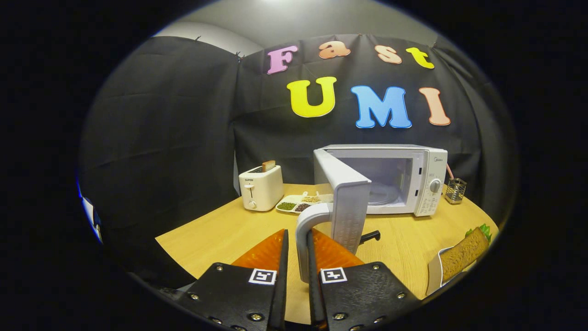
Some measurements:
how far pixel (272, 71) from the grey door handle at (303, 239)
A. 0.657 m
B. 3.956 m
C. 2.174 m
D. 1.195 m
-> D. 1.195 m
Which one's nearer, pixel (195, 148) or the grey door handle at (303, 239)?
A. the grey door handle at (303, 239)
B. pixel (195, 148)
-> A. the grey door handle at (303, 239)
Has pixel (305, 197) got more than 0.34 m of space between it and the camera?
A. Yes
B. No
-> A. Yes
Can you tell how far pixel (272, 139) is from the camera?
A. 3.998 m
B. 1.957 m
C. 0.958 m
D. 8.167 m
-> C. 0.958 m
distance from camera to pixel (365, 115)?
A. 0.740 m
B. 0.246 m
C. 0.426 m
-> A. 0.740 m
